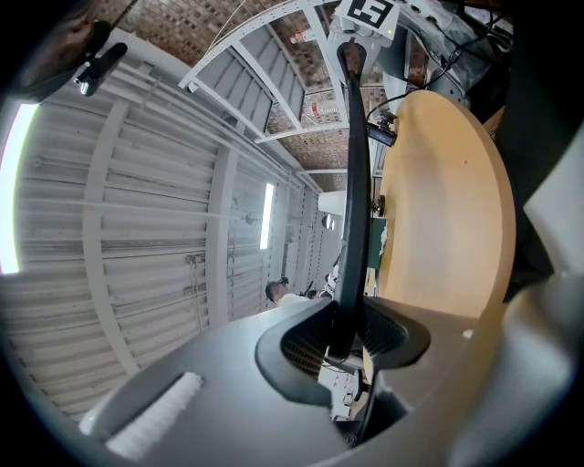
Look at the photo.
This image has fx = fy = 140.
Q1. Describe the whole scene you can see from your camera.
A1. The view is a tilted, wide-angle look at an indoor workspace, with a grey and black gripper in the foreground beside a light wood-coloured tabletop. Overhead is a pale corrugated ceiling with bright strip lights, and there is brick and a white metal frame towards the top. Part of a person's head can be seen in the background.

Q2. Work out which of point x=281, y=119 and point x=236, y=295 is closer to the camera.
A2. point x=281, y=119

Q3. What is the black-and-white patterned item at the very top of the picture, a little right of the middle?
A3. It is a square black-and-white printed marker.

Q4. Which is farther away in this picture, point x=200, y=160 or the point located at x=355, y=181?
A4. point x=200, y=160

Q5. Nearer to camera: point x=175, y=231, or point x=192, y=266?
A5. point x=175, y=231

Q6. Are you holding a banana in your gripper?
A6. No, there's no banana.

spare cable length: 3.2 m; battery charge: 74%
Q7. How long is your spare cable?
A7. 3.2 m

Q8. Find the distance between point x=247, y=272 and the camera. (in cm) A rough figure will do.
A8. about 301 centimetres

